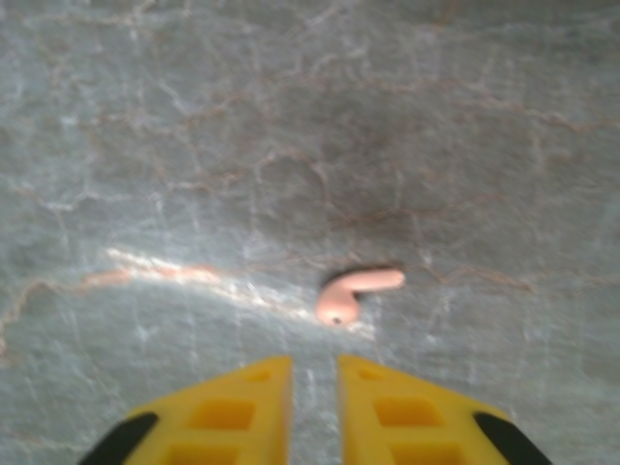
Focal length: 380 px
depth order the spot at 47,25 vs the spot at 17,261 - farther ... spot at 17,261
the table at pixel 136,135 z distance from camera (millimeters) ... 126
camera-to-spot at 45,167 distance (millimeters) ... 132
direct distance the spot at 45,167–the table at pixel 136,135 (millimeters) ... 37
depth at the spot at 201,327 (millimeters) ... 145
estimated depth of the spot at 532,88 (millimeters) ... 114
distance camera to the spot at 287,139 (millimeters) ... 123
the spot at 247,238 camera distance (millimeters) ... 134
